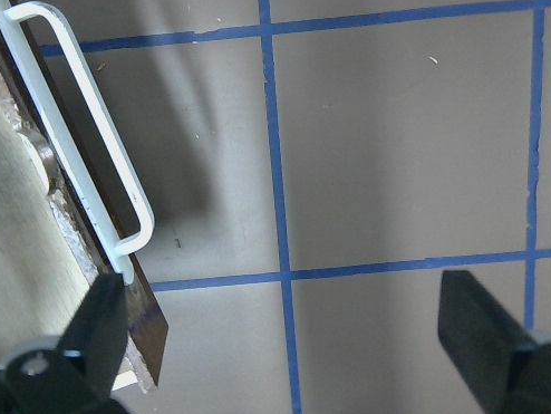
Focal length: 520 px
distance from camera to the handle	31.6 cm
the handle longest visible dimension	16.9 cm
